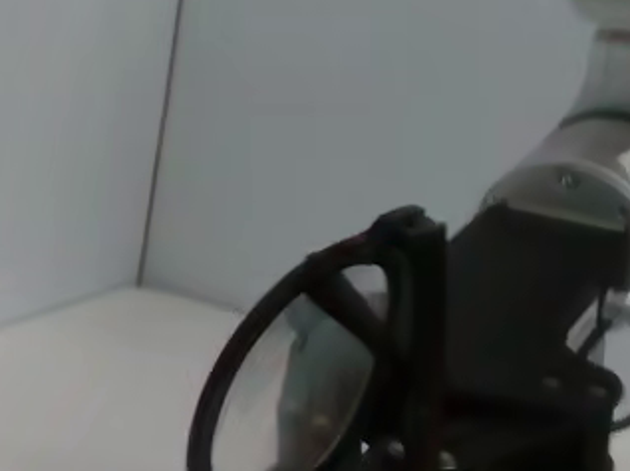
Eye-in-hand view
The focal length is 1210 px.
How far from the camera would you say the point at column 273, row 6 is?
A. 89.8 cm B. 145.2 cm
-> A.
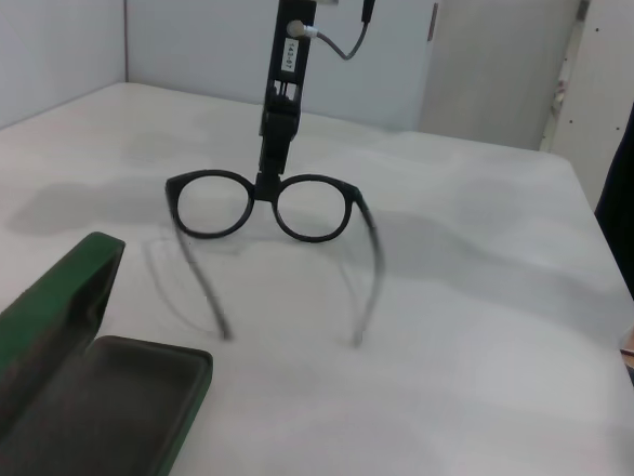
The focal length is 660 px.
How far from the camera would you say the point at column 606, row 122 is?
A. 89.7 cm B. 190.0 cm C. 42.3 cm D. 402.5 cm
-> B.
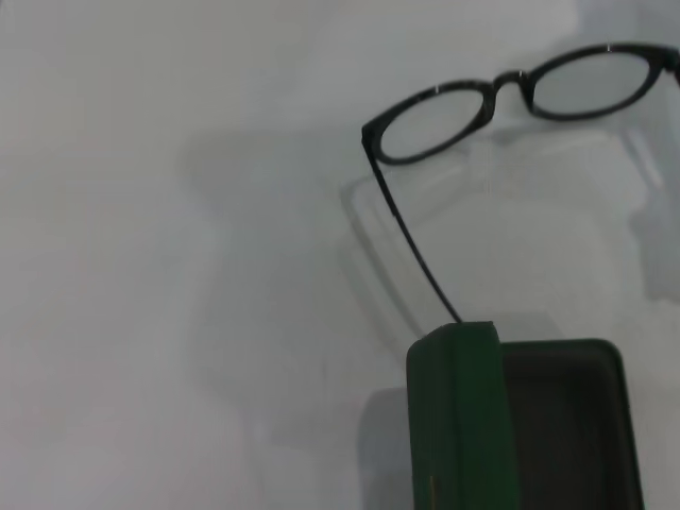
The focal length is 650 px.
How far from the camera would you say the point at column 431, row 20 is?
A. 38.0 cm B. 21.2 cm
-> A.
